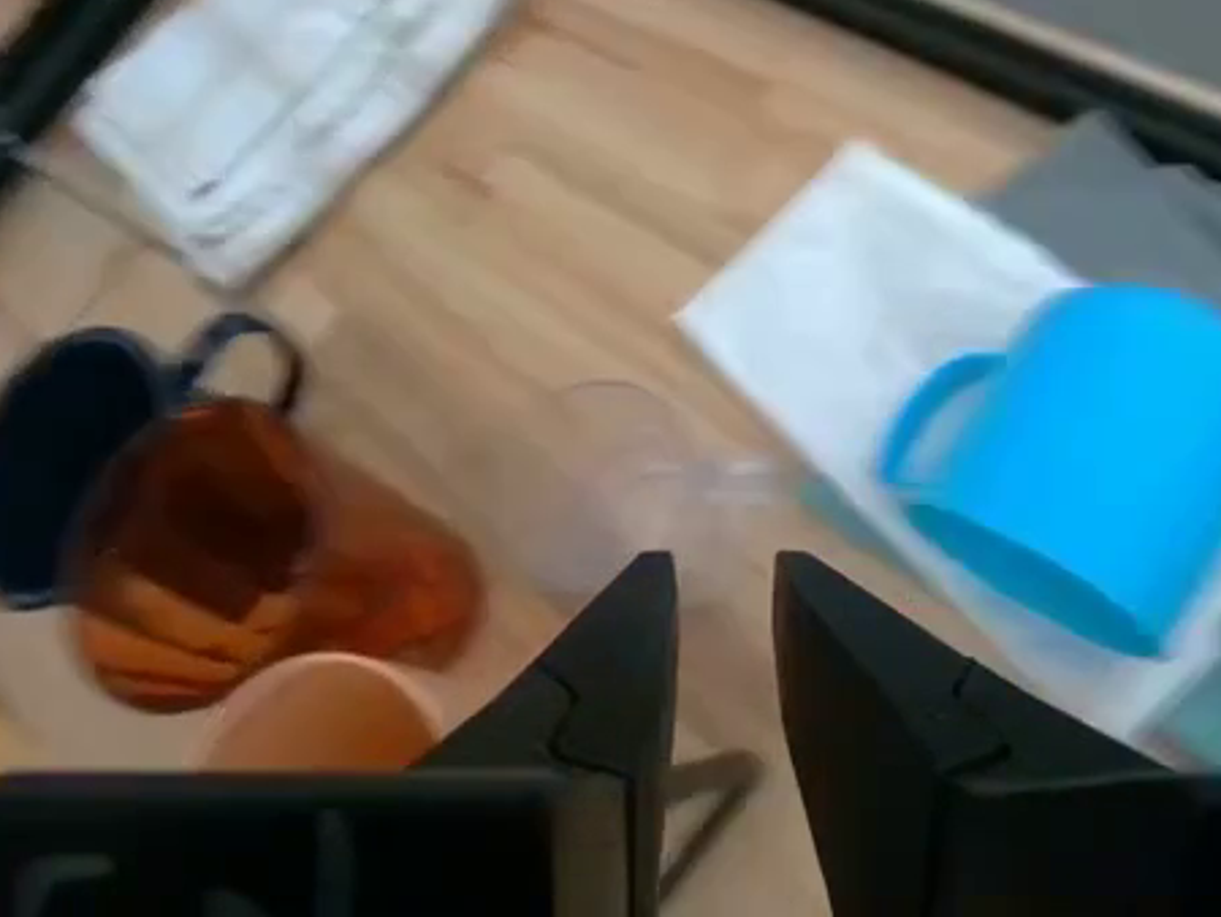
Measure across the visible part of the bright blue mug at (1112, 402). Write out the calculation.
Real span ≈ 11.3 cm
Edge pixels: (993, 590), (1182, 293)
Span in pixels = √((1182 − 993)² + (590 − 293)²) = 352 px
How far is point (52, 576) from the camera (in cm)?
30.8
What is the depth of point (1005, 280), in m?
0.329
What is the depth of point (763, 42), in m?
0.427
